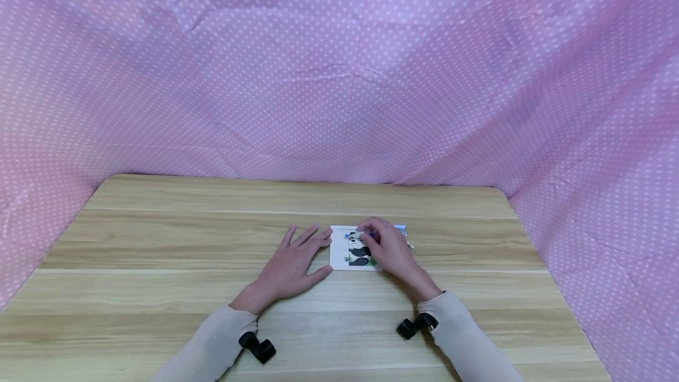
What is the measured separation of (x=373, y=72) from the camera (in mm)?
365

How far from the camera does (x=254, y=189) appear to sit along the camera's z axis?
23.65 inches

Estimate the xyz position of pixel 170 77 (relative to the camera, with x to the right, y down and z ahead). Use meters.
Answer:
(-0.290, -0.213, 0.415)

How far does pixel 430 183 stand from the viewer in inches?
26.06

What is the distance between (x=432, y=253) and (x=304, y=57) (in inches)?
18.97

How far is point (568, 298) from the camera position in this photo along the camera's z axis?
0.492 metres

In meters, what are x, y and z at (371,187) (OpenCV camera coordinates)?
(0.075, -0.012, 0.646)

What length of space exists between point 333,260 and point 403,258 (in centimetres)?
14.3

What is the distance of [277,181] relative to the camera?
0.629 meters

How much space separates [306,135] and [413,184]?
330 millimetres

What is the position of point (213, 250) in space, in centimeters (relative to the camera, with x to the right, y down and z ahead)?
(-26.0, 13.3, 49.6)

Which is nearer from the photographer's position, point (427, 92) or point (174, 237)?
point (427, 92)

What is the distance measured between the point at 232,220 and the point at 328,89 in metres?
0.366

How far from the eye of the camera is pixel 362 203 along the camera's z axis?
0.599 metres

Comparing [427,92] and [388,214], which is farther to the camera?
[388,214]

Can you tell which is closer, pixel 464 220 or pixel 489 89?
pixel 489 89

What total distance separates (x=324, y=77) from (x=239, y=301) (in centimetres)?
42.4

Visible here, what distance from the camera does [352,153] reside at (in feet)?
1.728

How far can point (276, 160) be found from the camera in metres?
0.549

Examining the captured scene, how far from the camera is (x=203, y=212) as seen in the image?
0.546m

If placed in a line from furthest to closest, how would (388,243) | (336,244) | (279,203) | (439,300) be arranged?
(279,203), (336,244), (388,243), (439,300)

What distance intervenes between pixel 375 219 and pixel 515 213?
393 mm

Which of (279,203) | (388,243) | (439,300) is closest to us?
(439,300)
